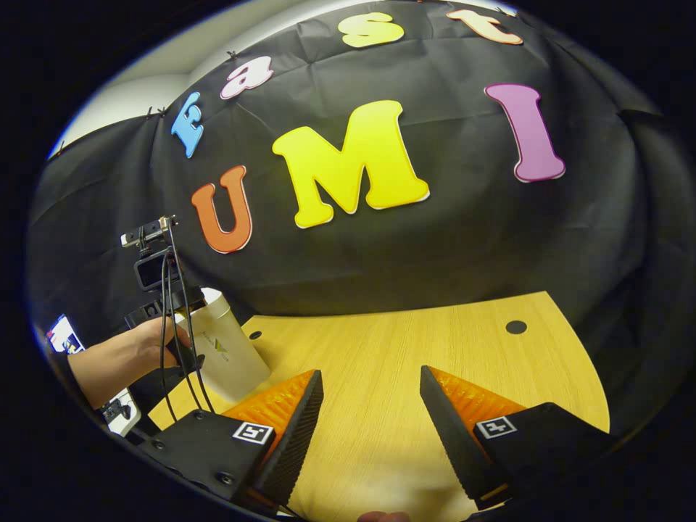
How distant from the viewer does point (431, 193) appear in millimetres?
491

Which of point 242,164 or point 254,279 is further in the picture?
point 254,279

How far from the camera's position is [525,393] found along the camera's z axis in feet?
0.89

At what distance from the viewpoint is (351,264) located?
64.2 centimetres

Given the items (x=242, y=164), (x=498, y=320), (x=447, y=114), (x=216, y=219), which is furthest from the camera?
(x=216, y=219)

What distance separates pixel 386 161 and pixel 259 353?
738 millimetres

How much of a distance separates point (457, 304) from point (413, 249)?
0.837ft

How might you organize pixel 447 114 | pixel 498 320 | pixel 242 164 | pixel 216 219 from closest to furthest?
pixel 447 114 → pixel 498 320 → pixel 242 164 → pixel 216 219

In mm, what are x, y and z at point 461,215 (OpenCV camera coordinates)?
(264, -123, 490)

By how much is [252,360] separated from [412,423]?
421 mm

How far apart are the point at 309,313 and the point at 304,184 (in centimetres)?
50.6

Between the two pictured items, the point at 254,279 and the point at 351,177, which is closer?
the point at 351,177

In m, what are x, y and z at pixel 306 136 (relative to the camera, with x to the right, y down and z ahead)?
(-0.118, -0.375, 0.532)

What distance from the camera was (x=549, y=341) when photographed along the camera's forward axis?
357 mm

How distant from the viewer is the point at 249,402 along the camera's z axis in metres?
0.10

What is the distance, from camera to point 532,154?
35.6cm

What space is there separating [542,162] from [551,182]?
0.06 meters

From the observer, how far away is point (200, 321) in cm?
43.1

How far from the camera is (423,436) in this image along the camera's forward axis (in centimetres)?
27.9

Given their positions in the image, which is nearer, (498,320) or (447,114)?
(447,114)

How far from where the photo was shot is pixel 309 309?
80.5 centimetres

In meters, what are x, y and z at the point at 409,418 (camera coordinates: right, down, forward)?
(0.107, 0.336, 0.330)

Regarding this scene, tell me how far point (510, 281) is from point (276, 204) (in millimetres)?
718
